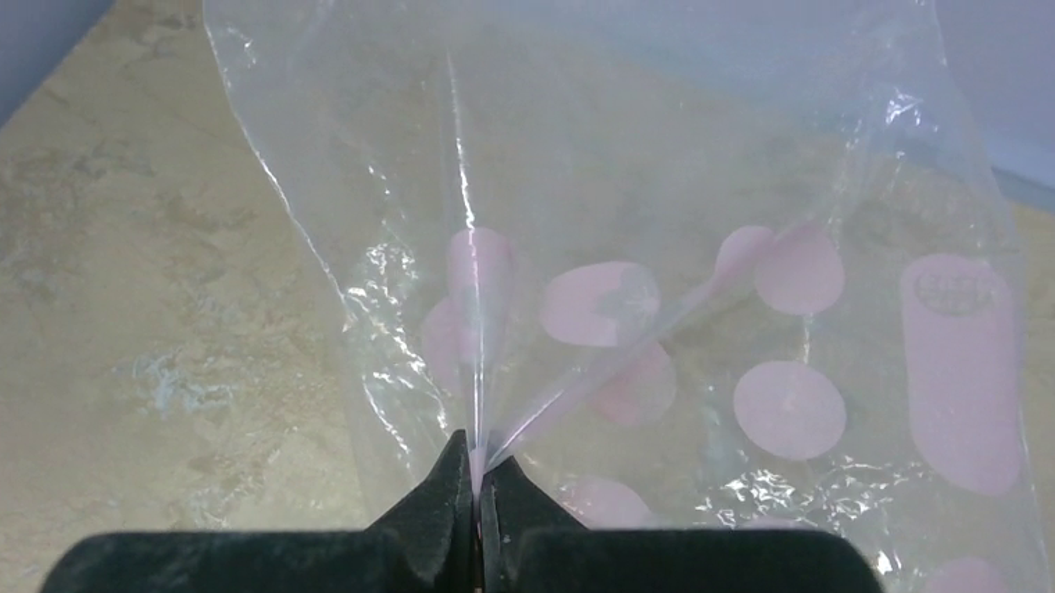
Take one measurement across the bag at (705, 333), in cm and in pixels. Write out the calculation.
Real span ≈ 42.1 cm
Opposite edges: (332, 333), (1022, 333)
Apparent span = 1022 - 332 = 690 px
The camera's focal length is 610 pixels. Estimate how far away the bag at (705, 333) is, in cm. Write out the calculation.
Depth = focal length × real span / apparent span = 610 × 42.1 / 690 = 37.2 cm
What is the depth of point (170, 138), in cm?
42.0
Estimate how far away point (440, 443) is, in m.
0.344
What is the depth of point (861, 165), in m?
0.401
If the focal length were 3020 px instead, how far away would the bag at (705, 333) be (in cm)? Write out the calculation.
Depth = focal length × real span / apparent span = 3020 × 42.1 / 690 = 184.3 cm
